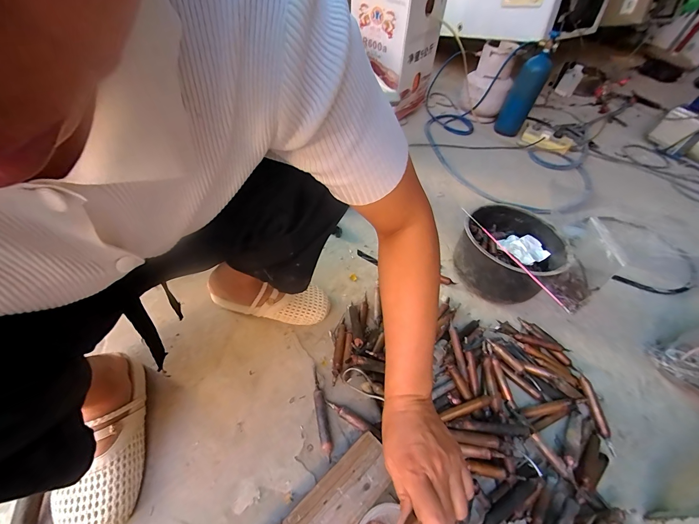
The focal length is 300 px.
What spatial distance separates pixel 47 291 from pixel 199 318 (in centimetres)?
44.2

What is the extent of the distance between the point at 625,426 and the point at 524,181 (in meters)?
0.820

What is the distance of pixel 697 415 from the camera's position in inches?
23.60

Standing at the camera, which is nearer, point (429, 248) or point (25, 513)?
point (429, 248)

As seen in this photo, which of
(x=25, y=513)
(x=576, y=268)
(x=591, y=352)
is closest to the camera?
(x=25, y=513)

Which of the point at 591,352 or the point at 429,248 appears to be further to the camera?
the point at 591,352

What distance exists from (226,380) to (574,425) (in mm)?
628

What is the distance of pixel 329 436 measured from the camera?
1.662ft

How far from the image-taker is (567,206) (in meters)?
1.053

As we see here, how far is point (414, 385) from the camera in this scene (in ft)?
1.109

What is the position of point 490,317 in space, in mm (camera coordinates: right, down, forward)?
(319, 126, 683)

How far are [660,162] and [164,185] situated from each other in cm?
178.0

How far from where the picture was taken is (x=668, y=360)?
0.614m

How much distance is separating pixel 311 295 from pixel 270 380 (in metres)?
0.177

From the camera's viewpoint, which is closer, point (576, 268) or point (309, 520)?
point (309, 520)

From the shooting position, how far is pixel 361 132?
0.242 metres

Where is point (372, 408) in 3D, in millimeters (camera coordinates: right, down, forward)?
(41, 258, 531)

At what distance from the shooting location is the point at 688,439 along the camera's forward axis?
0.553 m

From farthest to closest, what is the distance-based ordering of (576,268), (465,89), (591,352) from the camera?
(465,89) > (576,268) > (591,352)

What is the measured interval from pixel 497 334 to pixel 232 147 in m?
0.641

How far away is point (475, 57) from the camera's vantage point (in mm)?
1242

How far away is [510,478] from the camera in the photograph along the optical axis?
1.575 ft

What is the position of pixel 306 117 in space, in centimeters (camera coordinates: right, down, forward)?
(-3.1, -10.3, 21.4)
